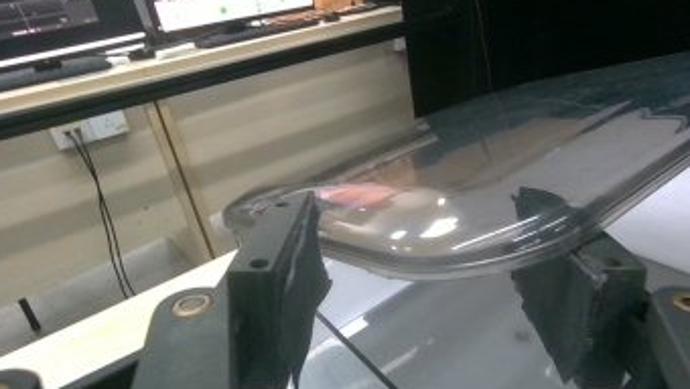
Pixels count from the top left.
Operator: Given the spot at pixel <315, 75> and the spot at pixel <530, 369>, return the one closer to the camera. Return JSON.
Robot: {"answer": "spot at pixel <530, 369>"}
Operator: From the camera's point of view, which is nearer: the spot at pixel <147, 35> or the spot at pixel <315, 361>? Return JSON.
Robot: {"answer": "spot at pixel <315, 361>"}
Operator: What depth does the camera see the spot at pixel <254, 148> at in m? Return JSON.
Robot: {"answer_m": 1.49}
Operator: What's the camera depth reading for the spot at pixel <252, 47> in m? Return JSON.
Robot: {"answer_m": 1.40}
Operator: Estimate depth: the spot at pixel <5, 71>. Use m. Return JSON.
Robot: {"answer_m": 1.34}
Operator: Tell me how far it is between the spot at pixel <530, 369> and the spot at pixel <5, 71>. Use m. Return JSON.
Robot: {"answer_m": 1.62}
